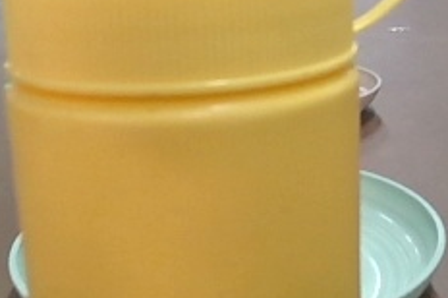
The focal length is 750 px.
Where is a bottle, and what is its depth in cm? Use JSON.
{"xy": [186, 138], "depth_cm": 10.7}
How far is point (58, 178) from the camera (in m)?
0.11
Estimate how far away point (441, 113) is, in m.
0.64
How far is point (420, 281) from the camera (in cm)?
29.1
